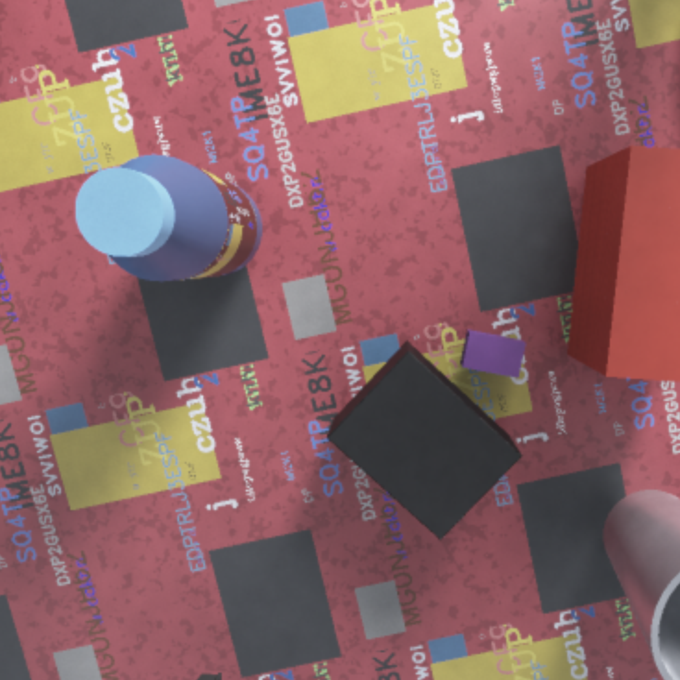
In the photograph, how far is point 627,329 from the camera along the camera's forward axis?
0.306 metres

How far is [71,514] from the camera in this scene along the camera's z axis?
1.349ft

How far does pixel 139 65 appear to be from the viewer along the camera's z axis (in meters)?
0.381

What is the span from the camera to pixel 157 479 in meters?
0.405

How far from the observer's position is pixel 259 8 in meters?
0.373

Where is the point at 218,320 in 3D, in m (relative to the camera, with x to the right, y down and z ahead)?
(-0.064, -0.010, 0.393)

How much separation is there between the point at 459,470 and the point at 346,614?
0.121m

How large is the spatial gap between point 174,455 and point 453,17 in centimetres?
27.2

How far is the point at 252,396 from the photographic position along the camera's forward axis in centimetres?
39.6

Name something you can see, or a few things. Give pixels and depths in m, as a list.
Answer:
- bottle [169, 220]: 0.262 m
- box [424, 440]: 0.346 m
- block [492, 353]: 0.369 m

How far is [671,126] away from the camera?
14.32 inches

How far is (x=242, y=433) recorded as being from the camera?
39.9 cm

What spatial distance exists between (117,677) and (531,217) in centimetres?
34.2

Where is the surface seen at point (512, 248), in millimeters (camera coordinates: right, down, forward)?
(91, -48, 377)
